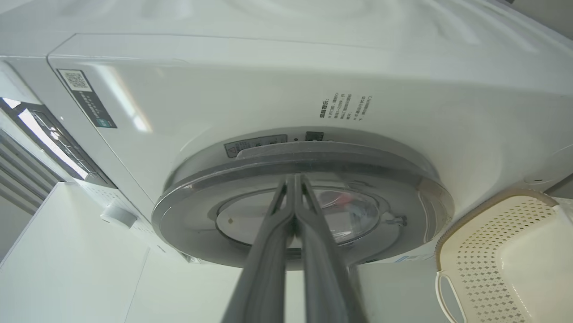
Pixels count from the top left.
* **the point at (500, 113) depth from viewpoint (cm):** 16.9
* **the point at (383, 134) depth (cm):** 19.3
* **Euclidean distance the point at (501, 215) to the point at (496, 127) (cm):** 20.6
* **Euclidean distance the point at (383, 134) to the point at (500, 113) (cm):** 9.1
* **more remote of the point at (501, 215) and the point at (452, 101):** point at (501, 215)
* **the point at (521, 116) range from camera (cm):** 16.8
